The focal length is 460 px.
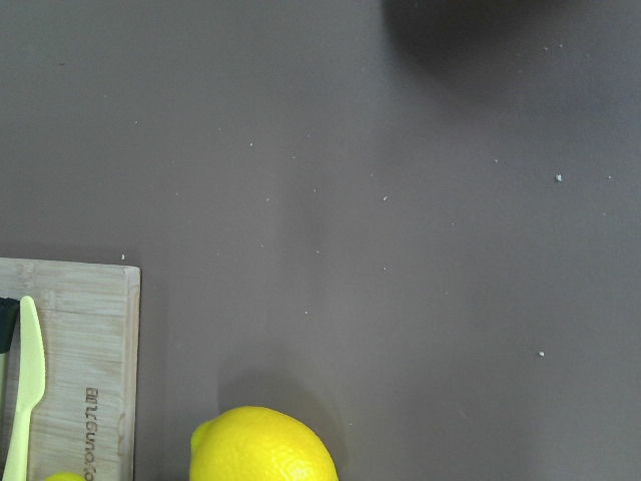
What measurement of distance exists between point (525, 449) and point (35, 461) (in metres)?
0.334

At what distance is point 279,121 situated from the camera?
31.0cm

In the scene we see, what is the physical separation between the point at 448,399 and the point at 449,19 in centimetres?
23.1

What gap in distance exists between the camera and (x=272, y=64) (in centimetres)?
31.2

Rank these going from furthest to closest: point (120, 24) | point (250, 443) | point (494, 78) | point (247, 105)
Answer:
point (120, 24), point (247, 105), point (494, 78), point (250, 443)

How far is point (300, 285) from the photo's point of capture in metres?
0.304

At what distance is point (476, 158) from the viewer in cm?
27.7

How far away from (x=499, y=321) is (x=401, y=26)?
19.0cm

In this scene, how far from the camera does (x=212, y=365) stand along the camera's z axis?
32.0 cm

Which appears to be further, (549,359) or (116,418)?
(116,418)

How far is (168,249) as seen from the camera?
13.01 inches

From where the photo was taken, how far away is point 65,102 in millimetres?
357

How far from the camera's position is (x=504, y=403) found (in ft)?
0.889

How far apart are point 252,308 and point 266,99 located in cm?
14.1

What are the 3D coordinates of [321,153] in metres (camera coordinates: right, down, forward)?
(0.000, -0.056, 0.302)

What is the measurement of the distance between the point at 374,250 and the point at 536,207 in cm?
9.8

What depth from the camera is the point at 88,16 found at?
1.160ft

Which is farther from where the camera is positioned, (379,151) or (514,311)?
(379,151)

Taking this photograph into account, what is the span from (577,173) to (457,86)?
8.6cm

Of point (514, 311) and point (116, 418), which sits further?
point (116, 418)

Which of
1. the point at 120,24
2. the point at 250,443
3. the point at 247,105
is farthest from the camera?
the point at 120,24

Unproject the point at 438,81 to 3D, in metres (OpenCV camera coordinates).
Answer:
(0.071, -0.096, 0.284)

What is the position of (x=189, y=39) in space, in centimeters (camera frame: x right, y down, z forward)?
(-9.4, -14.2, 32.9)
